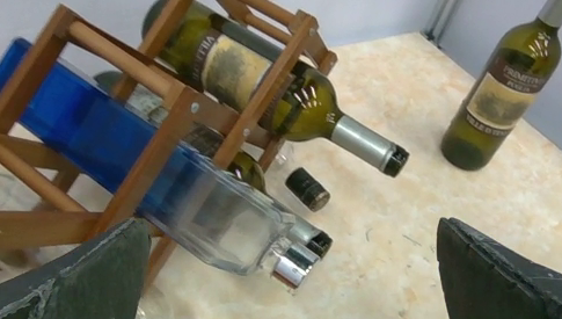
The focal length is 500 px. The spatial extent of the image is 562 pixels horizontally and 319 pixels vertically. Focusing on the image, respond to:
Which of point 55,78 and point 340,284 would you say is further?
point 340,284

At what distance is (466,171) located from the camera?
70.6cm

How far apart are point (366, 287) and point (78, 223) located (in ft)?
1.07

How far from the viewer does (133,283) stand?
136 mm

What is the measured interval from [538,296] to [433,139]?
683mm

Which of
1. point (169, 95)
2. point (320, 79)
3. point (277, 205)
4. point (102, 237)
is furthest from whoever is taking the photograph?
point (320, 79)

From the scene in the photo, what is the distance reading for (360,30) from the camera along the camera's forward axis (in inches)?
35.92

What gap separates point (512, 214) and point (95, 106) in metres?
0.54

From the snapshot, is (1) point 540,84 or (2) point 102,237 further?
(1) point 540,84

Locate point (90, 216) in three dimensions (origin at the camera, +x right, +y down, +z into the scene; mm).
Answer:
(-123, 37, 324)

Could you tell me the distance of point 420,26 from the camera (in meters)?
1.00

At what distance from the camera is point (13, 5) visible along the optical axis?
0.56 m

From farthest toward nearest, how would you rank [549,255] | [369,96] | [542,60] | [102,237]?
[369,96] > [549,255] > [542,60] > [102,237]

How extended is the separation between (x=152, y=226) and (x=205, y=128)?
0.281ft

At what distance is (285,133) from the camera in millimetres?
465

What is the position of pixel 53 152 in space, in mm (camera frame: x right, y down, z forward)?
(-187, -6, 416)

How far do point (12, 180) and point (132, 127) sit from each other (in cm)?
14.7

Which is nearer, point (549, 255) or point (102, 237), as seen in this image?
point (102, 237)

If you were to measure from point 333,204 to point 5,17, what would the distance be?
42.9 centimetres

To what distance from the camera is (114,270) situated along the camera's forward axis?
12.0 centimetres

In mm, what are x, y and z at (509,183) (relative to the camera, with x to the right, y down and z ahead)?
(326, 35, 705)

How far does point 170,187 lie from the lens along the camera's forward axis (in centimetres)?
36.3

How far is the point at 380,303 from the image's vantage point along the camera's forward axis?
1.719 feet
